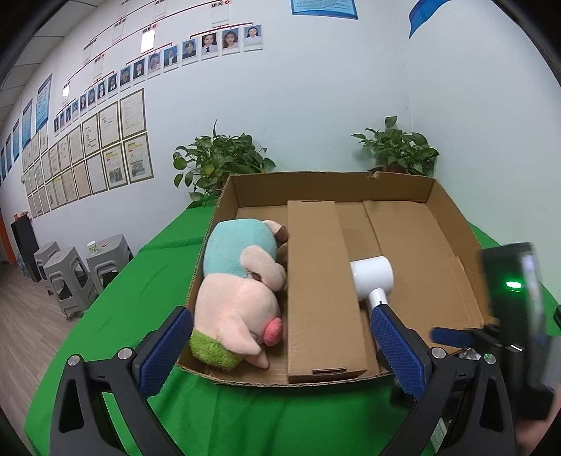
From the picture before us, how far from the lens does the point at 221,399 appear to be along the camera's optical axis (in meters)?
0.20

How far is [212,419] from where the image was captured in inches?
6.88

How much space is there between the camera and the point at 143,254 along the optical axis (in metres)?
0.55

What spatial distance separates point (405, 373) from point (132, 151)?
1.63 m

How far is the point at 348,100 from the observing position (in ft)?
3.15

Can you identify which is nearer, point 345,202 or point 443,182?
point 345,202

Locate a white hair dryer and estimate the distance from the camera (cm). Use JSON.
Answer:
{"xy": [373, 277], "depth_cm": 25.8}

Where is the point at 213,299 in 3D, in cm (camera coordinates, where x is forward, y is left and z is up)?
(21.1, 7.1, -5.8)

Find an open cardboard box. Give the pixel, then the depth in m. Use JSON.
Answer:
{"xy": [452, 218], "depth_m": 0.332}

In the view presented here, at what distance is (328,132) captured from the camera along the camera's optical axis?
106.2 centimetres

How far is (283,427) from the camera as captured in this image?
0.17m

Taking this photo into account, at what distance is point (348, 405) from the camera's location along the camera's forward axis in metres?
0.19

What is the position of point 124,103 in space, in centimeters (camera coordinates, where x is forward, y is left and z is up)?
(93.2, 105.9, 94.4)

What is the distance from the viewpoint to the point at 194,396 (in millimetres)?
200

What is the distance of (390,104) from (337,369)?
4.345 feet

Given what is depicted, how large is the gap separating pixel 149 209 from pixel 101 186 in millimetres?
532

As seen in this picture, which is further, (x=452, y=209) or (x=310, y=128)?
(x=310, y=128)

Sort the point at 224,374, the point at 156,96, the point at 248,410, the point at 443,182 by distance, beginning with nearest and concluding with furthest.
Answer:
the point at 248,410, the point at 224,374, the point at 443,182, the point at 156,96

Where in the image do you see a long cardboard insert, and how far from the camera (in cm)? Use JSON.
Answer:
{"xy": [319, 288], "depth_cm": 23.9}

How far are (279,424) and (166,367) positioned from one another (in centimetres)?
18.5
